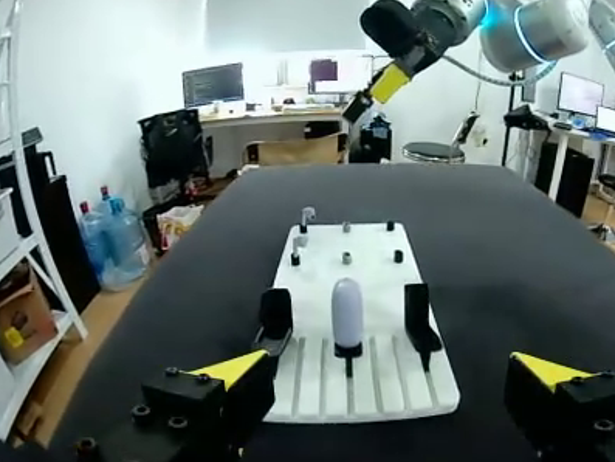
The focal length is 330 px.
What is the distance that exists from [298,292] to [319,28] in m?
2.79

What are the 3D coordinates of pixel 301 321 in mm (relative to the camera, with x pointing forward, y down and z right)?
(294, 83, -8)

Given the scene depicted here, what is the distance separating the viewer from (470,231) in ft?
1.41

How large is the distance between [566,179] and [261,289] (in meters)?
2.58

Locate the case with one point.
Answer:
(344, 309)

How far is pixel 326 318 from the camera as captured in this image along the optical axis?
0.29m

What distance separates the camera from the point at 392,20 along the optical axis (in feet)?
1.06

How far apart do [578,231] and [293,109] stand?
7.039ft

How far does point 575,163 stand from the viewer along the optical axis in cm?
180.4

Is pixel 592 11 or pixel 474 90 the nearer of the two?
pixel 592 11

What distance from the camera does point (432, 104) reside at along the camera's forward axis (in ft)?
8.48

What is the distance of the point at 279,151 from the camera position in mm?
1398

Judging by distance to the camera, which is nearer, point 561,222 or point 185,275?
point 185,275

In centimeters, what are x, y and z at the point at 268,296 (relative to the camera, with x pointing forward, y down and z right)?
(27.3, 5.5, -3.4)

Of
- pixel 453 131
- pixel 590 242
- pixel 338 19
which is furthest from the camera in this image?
pixel 453 131

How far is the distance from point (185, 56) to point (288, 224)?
3016 mm

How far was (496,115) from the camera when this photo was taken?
8.248ft

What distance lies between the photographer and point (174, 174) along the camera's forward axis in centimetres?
197.5
